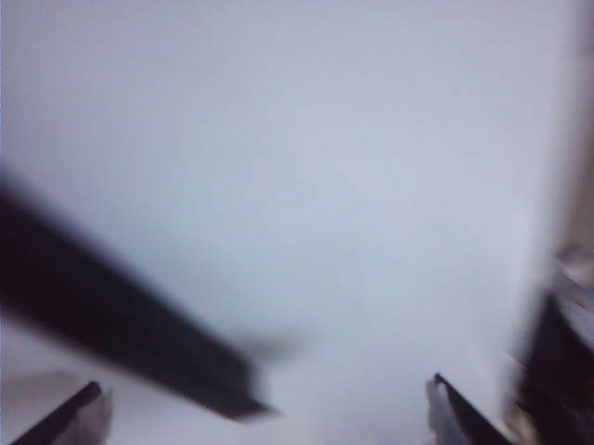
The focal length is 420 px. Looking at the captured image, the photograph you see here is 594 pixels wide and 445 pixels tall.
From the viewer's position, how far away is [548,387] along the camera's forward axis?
0.355 metres

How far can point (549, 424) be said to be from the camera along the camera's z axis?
1.234 feet

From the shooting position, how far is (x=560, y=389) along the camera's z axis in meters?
0.348

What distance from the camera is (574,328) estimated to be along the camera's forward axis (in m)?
0.361

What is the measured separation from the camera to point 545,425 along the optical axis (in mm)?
380

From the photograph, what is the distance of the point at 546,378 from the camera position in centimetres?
35.5

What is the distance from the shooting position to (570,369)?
0.351 m

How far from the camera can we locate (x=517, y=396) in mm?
400
